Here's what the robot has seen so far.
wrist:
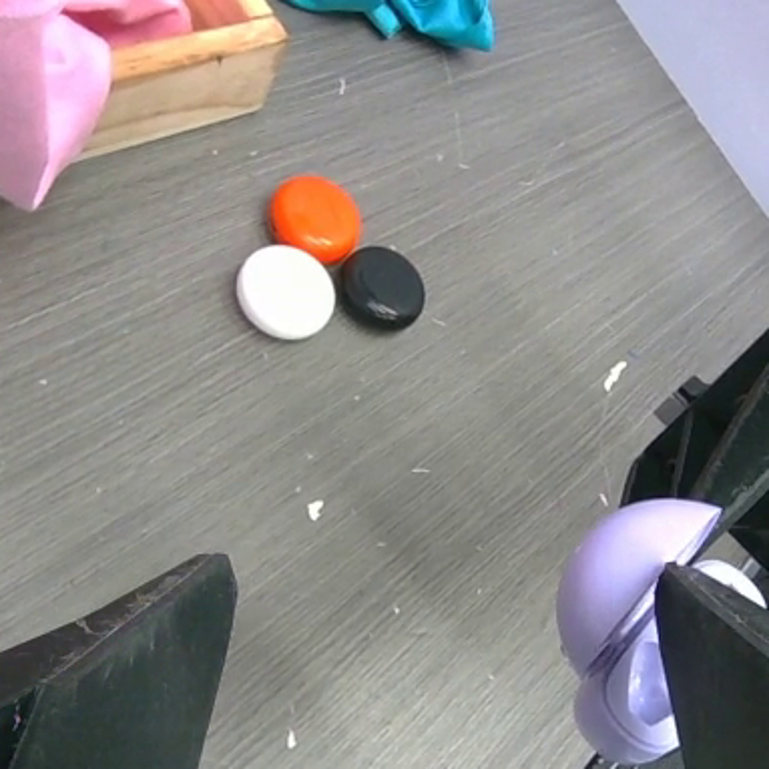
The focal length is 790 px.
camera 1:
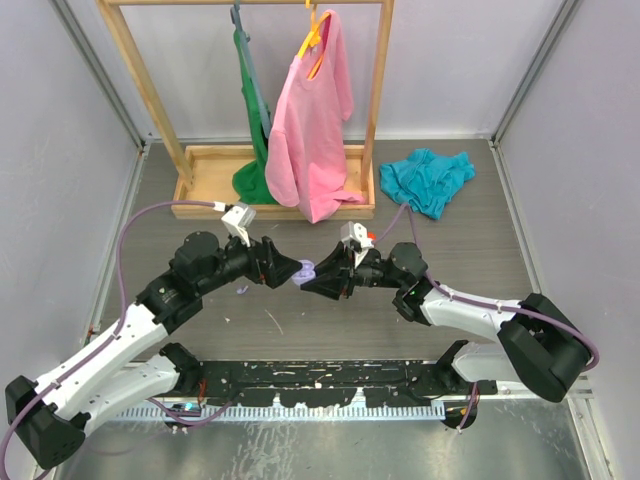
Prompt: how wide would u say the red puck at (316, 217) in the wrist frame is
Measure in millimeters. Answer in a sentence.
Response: In reality, the red puck at (316, 217) in the wrist frame is 50 mm wide.

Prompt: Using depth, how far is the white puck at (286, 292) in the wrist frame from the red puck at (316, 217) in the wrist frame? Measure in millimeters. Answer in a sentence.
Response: Measured in 3D, the distance from the white puck at (286, 292) in the wrist frame to the red puck at (316, 217) in the wrist frame is 49 mm.

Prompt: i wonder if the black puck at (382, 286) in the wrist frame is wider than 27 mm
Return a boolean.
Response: True

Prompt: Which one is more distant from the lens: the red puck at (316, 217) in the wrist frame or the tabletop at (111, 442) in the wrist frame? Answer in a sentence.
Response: Measured from the camera, the farther of the red puck at (316, 217) in the wrist frame and the tabletop at (111, 442) in the wrist frame is the red puck.

